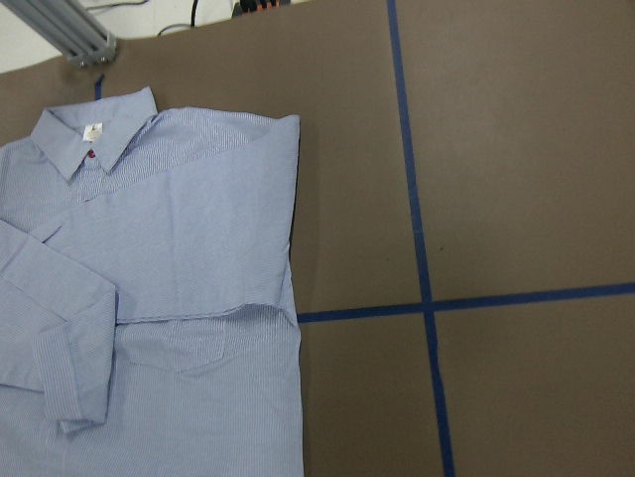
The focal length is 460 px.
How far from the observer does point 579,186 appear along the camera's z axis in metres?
0.443

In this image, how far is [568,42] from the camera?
0.483 m

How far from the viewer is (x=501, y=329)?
42.6 centimetres

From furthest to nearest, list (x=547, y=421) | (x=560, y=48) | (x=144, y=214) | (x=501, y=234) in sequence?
(x=144, y=214), (x=560, y=48), (x=501, y=234), (x=547, y=421)

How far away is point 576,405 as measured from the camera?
1.298 ft

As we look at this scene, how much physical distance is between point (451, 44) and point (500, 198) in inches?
7.45

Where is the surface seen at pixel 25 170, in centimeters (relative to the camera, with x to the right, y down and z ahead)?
(-39.4, -8.9, 61.5)

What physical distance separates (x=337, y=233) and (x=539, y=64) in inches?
10.94

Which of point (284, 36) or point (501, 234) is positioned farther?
point (284, 36)

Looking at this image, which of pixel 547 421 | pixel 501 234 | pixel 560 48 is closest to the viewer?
pixel 547 421

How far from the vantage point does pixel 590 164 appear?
44.6cm

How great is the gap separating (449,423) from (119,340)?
355mm

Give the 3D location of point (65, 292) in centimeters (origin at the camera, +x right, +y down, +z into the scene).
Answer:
(-30.2, 6.6, 54.7)

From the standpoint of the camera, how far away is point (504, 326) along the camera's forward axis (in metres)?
0.426

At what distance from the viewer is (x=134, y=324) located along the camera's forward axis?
1.672ft

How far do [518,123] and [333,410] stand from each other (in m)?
0.344

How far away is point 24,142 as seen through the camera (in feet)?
2.061

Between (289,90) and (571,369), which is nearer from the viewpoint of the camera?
(571,369)

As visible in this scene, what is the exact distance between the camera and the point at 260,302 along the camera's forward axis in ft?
1.504

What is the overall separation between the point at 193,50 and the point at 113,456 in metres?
0.492

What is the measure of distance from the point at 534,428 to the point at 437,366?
0.311 feet

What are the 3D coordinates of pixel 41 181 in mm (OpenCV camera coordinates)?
(-366, -73, 604)

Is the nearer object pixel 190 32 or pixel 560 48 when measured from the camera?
pixel 560 48
